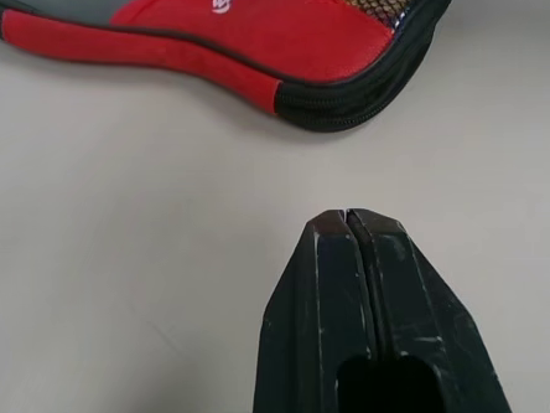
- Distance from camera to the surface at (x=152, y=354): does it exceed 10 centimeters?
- yes
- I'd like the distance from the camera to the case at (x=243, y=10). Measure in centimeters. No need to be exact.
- about 21 centimeters
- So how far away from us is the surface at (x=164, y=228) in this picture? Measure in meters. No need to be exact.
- about 0.18 meters
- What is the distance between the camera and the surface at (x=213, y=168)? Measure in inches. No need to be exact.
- about 8 inches
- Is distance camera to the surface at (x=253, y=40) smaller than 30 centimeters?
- yes
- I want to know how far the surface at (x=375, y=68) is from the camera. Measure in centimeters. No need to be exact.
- about 18 centimeters
